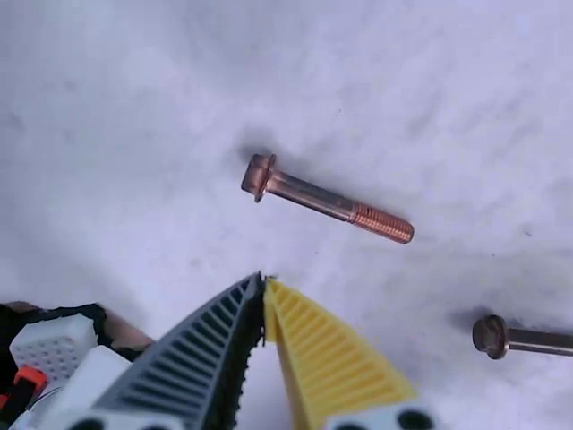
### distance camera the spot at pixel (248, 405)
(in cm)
27.0

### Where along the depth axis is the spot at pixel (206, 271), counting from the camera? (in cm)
21.0

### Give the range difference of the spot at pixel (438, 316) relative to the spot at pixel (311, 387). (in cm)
11.2

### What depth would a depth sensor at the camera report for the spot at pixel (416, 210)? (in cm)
17.2

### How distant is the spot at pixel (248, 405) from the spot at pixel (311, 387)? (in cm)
20.3

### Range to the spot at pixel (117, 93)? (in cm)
16.4

